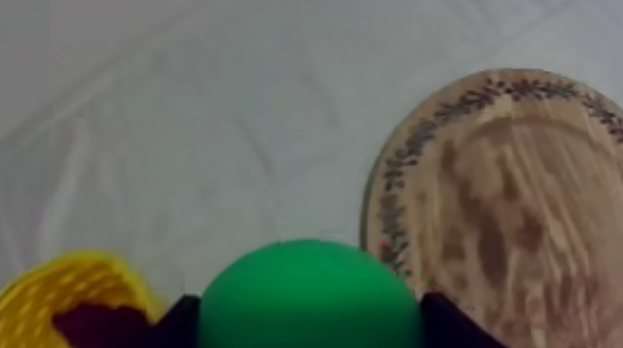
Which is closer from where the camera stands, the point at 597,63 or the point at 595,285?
the point at 595,285

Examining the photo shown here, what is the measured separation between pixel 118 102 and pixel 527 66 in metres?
0.456

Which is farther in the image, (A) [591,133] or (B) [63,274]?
(A) [591,133]

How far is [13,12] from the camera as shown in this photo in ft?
1.192

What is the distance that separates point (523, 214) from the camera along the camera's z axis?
412 millimetres

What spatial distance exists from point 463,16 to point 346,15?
134 millimetres

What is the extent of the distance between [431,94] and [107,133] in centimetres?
35.3

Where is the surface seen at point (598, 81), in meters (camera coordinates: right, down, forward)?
(0.308, -0.103, 0.423)

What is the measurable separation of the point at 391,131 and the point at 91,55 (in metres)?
0.339

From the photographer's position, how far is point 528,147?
43.1 cm

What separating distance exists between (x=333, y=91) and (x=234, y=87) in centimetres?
10.6

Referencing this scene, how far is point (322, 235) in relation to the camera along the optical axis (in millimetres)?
425

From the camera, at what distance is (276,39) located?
50.3 cm

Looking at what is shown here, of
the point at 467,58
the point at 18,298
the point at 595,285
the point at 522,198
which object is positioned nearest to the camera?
the point at 18,298

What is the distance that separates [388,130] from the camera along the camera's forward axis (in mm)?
453

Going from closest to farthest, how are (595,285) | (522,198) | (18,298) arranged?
(18,298) < (595,285) < (522,198)

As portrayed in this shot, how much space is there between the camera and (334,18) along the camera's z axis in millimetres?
505

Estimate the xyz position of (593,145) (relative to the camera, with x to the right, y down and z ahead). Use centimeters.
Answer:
(28.3, -3.1, 40.4)

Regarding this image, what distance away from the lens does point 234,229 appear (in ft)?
1.419

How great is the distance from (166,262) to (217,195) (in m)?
0.083

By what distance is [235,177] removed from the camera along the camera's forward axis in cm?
45.3

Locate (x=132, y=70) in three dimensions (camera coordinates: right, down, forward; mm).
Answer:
(-209, -124, 509)

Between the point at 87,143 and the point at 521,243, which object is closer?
the point at 521,243
